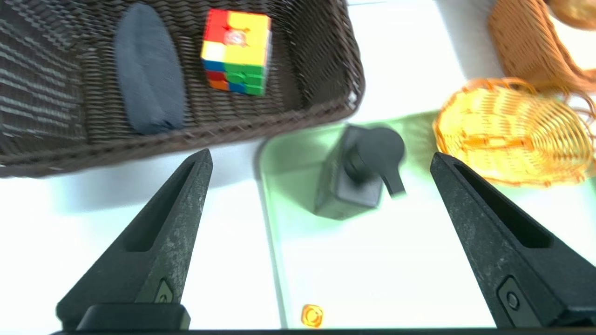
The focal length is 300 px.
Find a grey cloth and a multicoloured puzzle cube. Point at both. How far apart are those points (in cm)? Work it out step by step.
Grey cloth: pixel (147, 64), depth ~ 27.2 cm
Multicoloured puzzle cube: pixel (236, 38), depth ~ 27.7 cm
Gap in the image plane ~ 8.4 cm
Depth gap = 27.7 - 27.2 = 0.5 cm
Straight-line distance = sqrt(gap in the image plane**2 + depth gap**2) = sqrt(8.4**2 + 0.5**2) = 8.4 cm
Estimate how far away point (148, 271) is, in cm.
6.8
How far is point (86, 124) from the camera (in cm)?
30.4
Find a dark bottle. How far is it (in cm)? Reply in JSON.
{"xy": [363, 161], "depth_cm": 18.5}
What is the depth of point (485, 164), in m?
0.32
